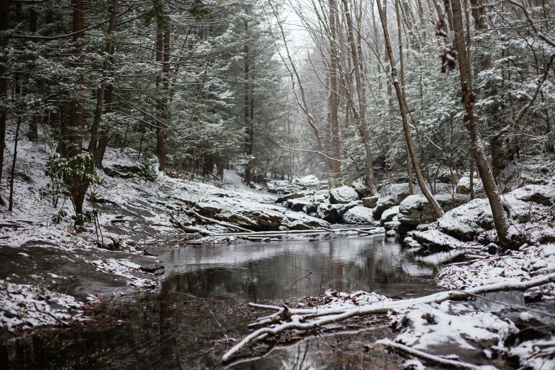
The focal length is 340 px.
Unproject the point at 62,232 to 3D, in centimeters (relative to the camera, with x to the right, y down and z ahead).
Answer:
(-490, 109, 788)

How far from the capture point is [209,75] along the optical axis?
19.5m

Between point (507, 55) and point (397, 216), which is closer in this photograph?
point (507, 55)

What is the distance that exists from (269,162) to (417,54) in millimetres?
22570

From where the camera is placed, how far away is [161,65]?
11.9 m

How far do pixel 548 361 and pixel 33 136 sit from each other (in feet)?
43.9

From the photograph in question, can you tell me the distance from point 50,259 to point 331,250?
774 centimetres

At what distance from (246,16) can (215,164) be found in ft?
67.2

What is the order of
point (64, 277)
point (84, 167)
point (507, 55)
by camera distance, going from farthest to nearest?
point (507, 55) → point (84, 167) → point (64, 277)

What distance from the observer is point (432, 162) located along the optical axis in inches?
702

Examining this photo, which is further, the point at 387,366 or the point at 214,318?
the point at 214,318

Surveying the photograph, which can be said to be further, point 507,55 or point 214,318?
point 507,55

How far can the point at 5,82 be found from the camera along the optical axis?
876 centimetres

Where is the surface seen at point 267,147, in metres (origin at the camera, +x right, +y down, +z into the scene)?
(-0.96, -3.49, 32.34)

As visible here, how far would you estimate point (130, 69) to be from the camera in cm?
1057

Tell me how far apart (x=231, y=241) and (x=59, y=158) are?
7.44 m

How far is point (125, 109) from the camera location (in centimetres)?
1769

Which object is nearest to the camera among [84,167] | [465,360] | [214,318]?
[465,360]

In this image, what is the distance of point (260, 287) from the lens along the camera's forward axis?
263 inches

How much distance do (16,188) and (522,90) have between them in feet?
52.3

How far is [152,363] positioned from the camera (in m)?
3.48

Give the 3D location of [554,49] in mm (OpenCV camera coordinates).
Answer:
(6735, -3290, 8375)

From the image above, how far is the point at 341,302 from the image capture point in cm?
502
